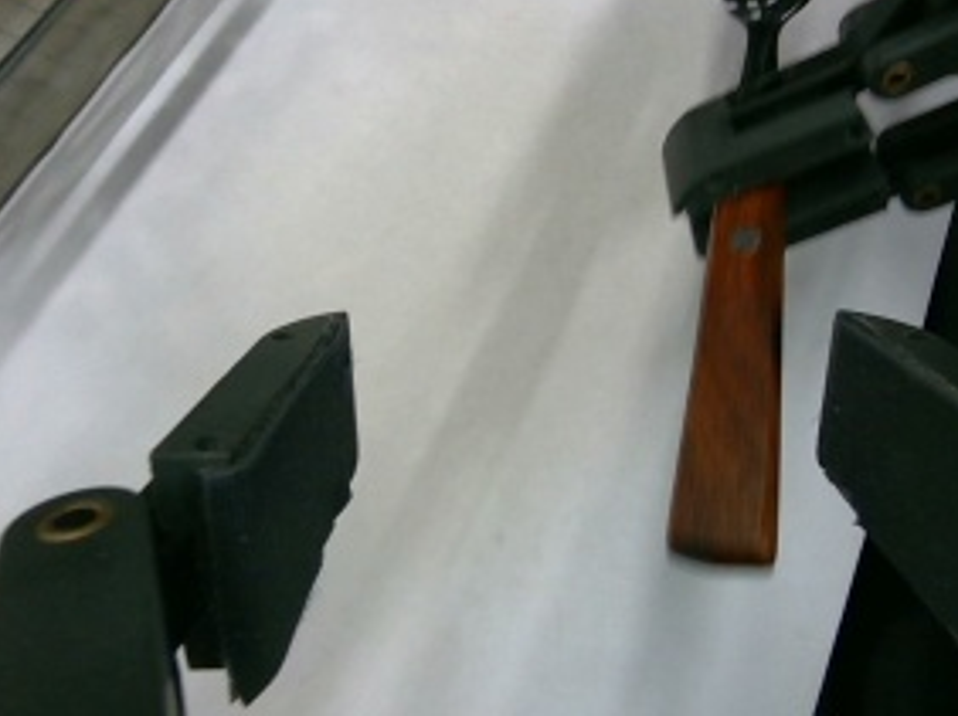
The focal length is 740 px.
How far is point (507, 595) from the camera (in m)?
0.18
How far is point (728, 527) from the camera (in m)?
0.12
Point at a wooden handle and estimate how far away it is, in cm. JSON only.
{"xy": [728, 473], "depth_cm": 11.9}
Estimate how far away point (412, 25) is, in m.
0.23
